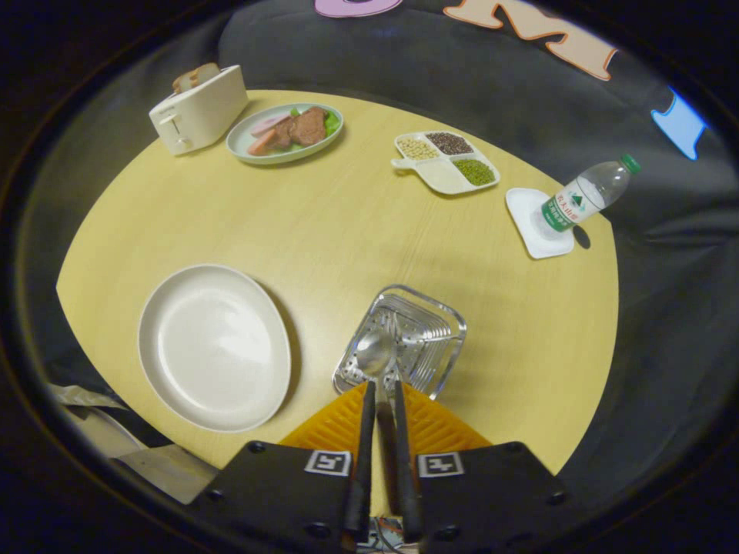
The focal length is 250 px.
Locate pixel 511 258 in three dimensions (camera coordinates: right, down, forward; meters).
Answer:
(0.200, -0.033, 0.317)

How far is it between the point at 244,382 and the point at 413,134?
0.493 m

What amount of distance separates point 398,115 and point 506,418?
2.109ft

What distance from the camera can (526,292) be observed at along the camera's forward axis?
302 millimetres

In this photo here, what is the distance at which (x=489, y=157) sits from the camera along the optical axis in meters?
0.395

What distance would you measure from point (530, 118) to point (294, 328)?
60.0 cm

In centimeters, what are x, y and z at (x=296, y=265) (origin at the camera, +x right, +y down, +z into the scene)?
(-8.8, -1.7, 29.5)

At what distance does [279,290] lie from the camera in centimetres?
28.3

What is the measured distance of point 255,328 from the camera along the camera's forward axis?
0.833 ft

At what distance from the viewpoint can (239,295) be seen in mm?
261

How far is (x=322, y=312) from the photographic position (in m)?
0.278

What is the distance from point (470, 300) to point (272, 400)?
265 millimetres

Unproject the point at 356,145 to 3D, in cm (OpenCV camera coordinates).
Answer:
(-2.7, -25.3, 37.2)

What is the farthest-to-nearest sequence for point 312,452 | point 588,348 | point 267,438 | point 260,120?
1. point 260,120
2. point 588,348
3. point 267,438
4. point 312,452

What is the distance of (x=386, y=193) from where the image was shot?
0.339 metres

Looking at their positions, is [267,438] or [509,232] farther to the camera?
[509,232]

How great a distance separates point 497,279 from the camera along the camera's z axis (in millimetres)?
305

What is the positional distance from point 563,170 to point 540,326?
0.417m

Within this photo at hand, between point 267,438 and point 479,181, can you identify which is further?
point 479,181

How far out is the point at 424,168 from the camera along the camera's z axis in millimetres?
346

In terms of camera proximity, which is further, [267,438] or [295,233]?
[295,233]

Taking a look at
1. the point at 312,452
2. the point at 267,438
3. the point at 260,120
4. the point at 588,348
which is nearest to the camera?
the point at 312,452

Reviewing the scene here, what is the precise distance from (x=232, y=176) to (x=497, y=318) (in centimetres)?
46.3
